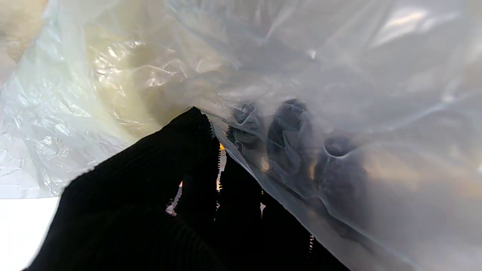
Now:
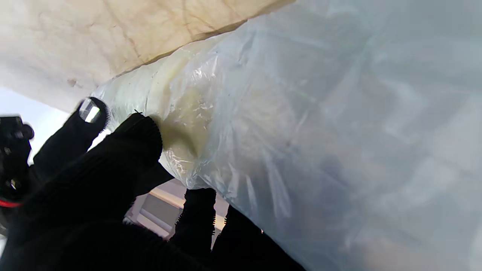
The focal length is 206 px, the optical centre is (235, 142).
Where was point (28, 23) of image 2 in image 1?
out of view
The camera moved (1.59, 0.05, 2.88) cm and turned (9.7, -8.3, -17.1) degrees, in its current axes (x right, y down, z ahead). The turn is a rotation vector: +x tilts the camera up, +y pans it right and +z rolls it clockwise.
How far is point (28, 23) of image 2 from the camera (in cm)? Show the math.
Same point in image 1: out of view, so can't triangulate
Depth ≈ 19.3 cm
